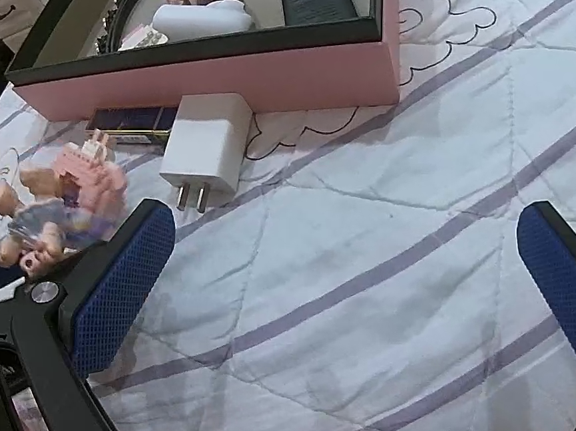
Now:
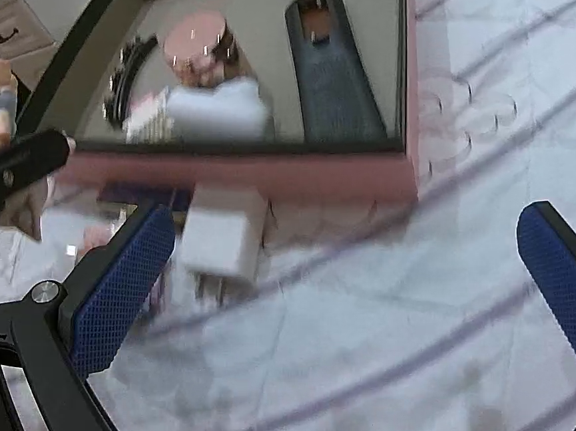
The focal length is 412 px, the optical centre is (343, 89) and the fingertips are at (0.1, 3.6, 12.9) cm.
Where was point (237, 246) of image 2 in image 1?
[219, 150]
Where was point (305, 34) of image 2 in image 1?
out of view
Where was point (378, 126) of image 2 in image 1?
[354, 16]
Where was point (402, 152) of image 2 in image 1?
[378, 40]
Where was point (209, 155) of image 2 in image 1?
[193, 61]
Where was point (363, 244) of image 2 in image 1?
[345, 145]
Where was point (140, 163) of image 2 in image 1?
[128, 83]
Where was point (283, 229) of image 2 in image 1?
[266, 136]
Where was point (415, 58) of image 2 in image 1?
out of view
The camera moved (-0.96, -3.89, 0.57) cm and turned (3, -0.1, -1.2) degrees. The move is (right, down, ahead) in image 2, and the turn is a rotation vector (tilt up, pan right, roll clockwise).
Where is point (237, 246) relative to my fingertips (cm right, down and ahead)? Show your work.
In image 1: (219, 150)
Lens distortion: too large to triangulate
Depth ≈ 18.9 cm
Right of the camera ≈ -5.3 cm
Down from the camera ≈ 7.8 cm
From the fingertips = (right, down, depth) - fingertips = (-5.3, 7.8, 18.9) - (0.1, 3.6, 12.9) = (-5.4, 4.2, 6.0) cm
Between the fingers? no
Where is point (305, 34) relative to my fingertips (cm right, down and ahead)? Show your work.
In image 1: out of view, so can't triangulate
Depth ≈ 27.9 cm
Right of the camera = (x - centre x) × depth / focal length = (305 - 343) × 27.9 / 412 = -2.6 cm
Down from the camera = (y - centre y) × depth / focal length = (34 - 89) × 27.9 / 412 = -3.7 cm
From the fingertips = (right, down, depth) - fingertips = (-2.6, -3.7, 27.9) - (0.1, 3.6, 12.9) = (-2.7, -7.3, 15.0) cm
Between the fingers? no
